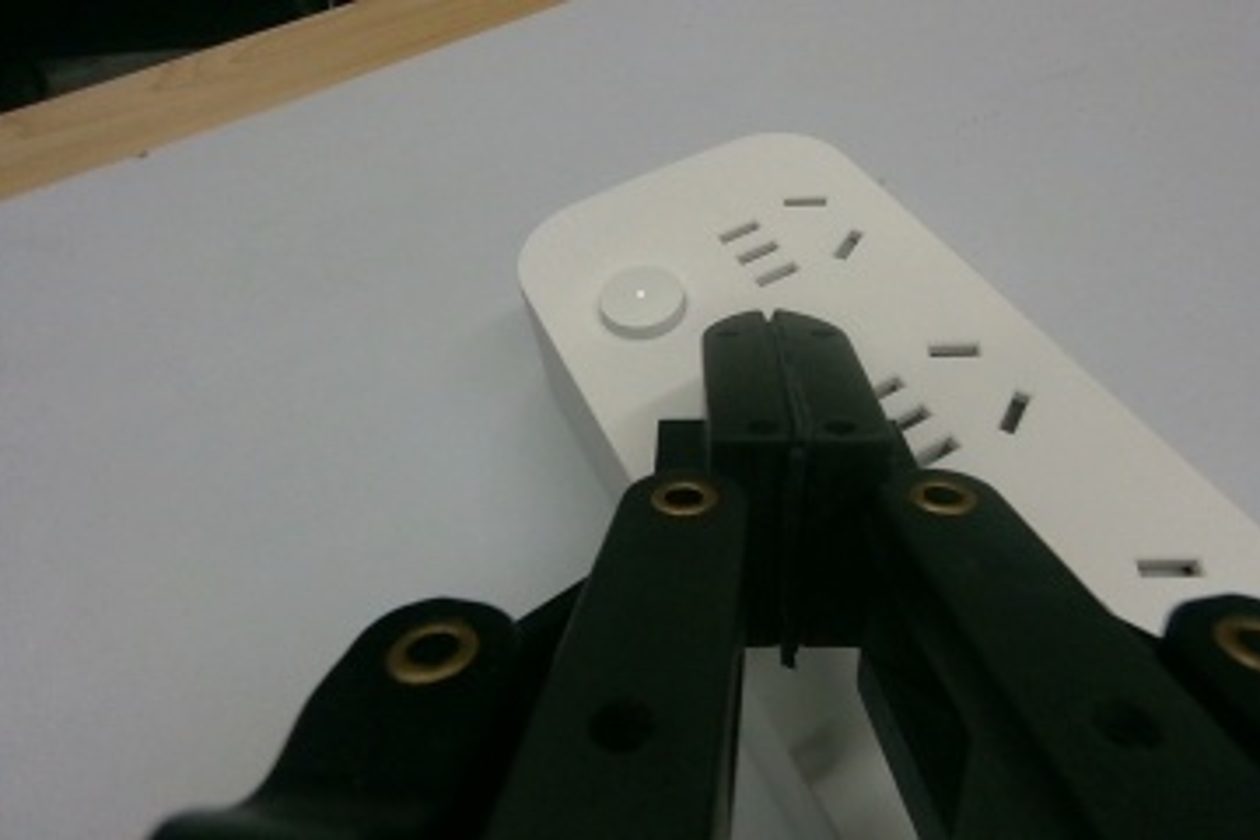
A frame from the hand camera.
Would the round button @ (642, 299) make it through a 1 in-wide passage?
Yes
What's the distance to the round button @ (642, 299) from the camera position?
Depth: 12.7 cm.
